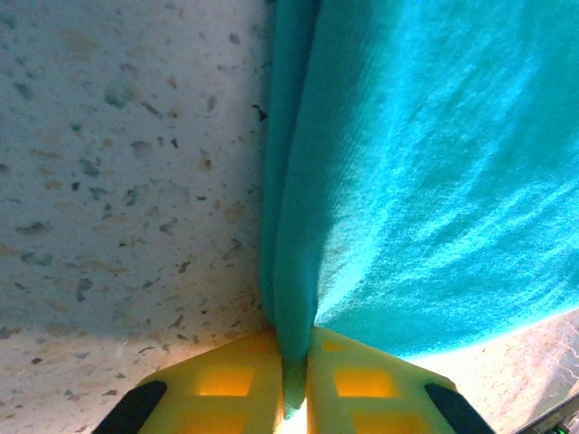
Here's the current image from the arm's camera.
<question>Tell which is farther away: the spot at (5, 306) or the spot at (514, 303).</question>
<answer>the spot at (514, 303)</answer>
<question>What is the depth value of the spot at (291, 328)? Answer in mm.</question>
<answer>79 millimeters</answer>
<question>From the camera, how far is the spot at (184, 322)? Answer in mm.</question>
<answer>75 millimeters</answer>
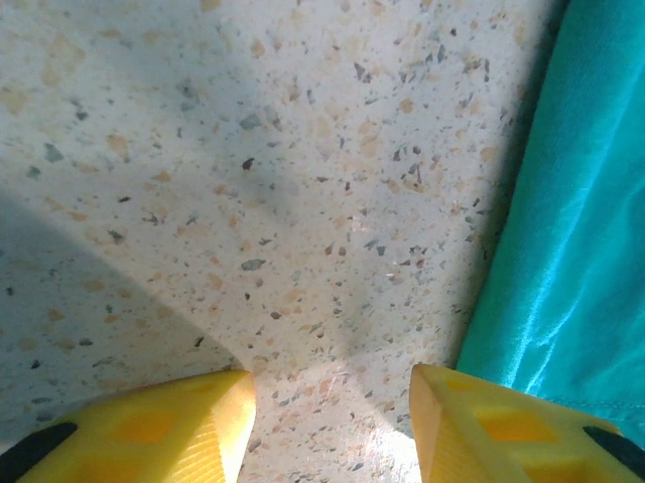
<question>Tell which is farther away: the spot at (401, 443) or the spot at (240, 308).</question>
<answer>the spot at (401, 443)</answer>
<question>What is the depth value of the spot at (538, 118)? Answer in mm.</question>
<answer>88 millimeters</answer>
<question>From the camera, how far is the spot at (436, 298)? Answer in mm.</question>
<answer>104 millimeters</answer>
